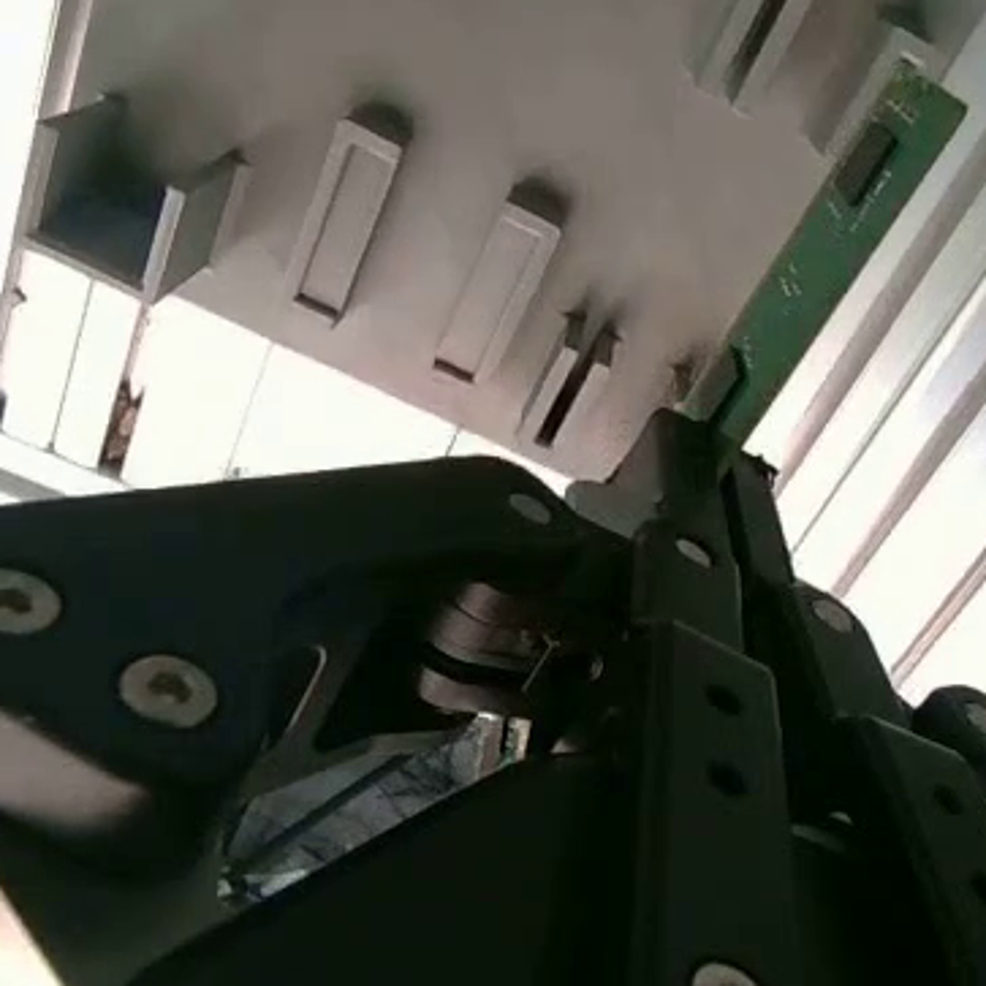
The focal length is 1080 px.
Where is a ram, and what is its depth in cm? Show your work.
Location: (827, 240)
Endpoints: (717, 425), (936, 84)
Size in the image = √((936 - 717)² + (425 - 84)²) = 405 px
Physical size ≈ 5.7 cm
Distance from the camera = focal length · physical size / size in the image = 1080 · 5.7 / 405 = 15.2 cm
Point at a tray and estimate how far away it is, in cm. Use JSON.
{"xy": [498, 66], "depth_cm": 28.5}
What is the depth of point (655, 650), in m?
0.097
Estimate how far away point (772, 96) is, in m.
0.287
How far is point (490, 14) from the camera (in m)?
0.279
